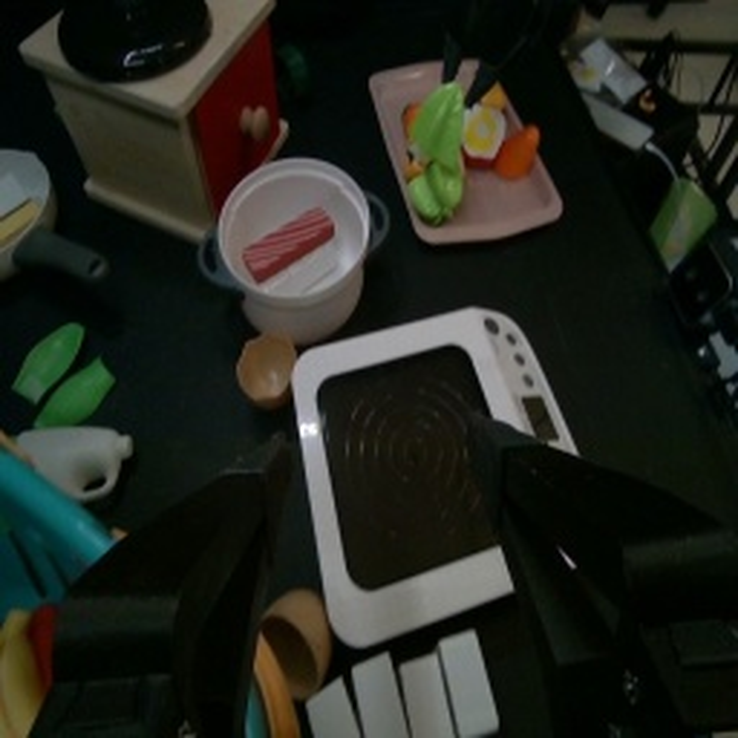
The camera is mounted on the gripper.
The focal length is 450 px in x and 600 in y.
Operator: From where this photo was taken, how far away is point (644, 252) in mm?
Robot: 376
Operator: Is point (396, 33) in front of point (162, 96), as seen from the camera?
Robot: nope
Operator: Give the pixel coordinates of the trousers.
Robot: not in the image
